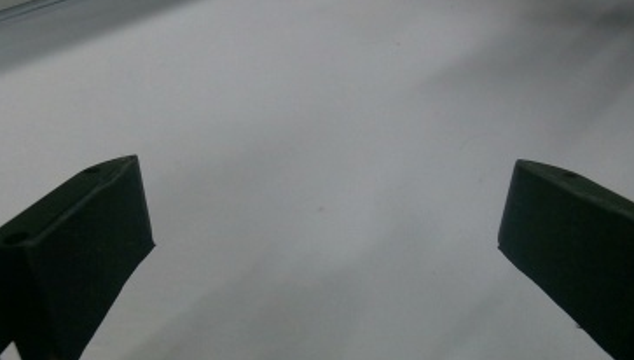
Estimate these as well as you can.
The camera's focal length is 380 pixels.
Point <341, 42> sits 21.1 centimetres from the camera.
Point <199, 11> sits 21.9 centimetres from the camera.
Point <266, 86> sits 18.7 centimetres from the camera.
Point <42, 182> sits 14.6 centimetres from the camera.
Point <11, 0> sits 19.6 centimetres from the camera.
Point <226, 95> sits 18.1 centimetres from the camera.
